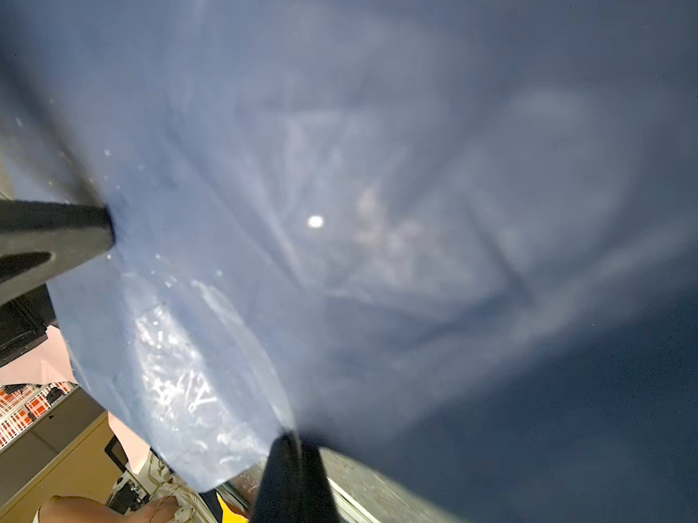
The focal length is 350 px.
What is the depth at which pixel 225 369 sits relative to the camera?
0.096m

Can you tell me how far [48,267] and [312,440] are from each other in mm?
80

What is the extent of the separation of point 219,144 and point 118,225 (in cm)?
5.8

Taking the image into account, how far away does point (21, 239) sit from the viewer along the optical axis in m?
0.068

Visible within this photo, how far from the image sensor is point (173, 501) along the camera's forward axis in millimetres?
829

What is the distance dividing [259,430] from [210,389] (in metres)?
0.018

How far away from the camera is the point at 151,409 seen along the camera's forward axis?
0.117 m

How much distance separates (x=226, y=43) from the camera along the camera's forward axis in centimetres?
4.3

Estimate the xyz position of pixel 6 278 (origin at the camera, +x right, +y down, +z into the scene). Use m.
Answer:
(-0.084, 0.004, 0.074)

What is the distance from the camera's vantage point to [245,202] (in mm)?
52

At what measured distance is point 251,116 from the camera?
0.046 metres

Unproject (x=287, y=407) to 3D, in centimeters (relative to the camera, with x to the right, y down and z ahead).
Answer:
(-1.7, 3.5, 9.1)

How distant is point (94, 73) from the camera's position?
0.053 meters

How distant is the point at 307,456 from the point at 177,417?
5.5 cm

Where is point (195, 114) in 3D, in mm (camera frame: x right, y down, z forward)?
(-22, -20, 48)

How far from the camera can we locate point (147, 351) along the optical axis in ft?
0.356

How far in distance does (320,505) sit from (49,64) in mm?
94
